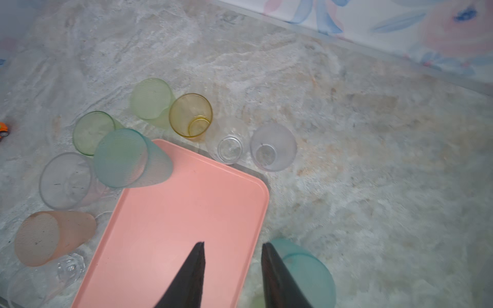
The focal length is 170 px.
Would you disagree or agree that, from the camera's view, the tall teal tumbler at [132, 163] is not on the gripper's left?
disagree
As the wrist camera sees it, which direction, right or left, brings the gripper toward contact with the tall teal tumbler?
left
